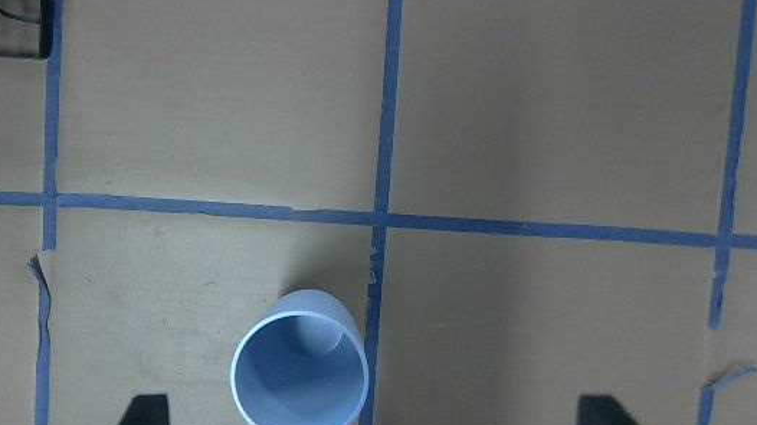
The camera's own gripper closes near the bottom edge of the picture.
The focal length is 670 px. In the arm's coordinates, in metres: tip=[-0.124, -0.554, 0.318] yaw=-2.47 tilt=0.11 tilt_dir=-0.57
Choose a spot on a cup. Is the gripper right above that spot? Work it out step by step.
Cup: pixel (301, 370)
Spot straight below the gripper: (353, 246)
Offset right in the image ~ -0.038 m
Offset up in the image ~ -0.085 m
Image right, in the arm's axes = (cos(yaw), sin(yaw)) = (cos(-2.47), sin(-2.47)) = (-0.783, -0.622)
Image up, in the arm's axes = (-sin(yaw), cos(yaw)) = (0.622, -0.783)
Move = offset right * image right + offset up * image up = -0.038 * (-0.783, -0.622) + (-0.085) * (0.622, -0.783) = (-0.023, 0.090) m
Target = tip + move = (-0.124, -0.554) + (-0.023, 0.090) = (-0.147, -0.464) m
Distance to move = sqrt((-0.023)**2 + 0.090**2) = 0.093 m
Lined up (within 0.02 m)? 0.093 >= 0.02, so no
